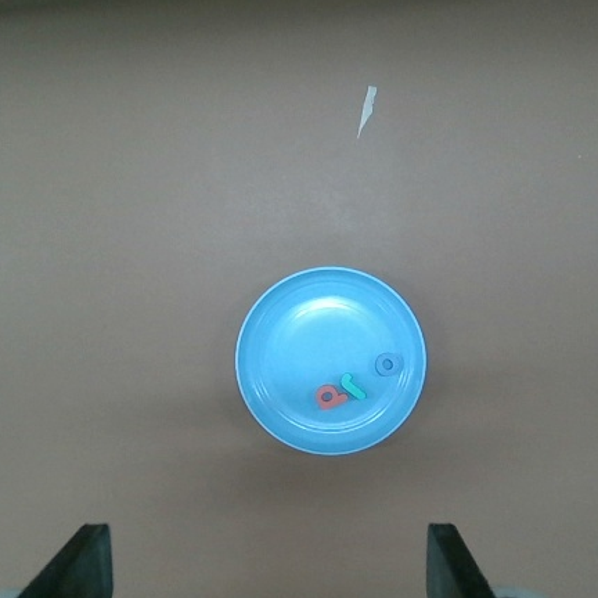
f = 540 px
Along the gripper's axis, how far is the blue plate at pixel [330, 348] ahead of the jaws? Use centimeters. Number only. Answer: 41.6
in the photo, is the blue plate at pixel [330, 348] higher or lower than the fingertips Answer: higher
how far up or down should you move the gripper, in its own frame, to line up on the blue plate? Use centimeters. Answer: 0.9 up
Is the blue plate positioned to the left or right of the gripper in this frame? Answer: right
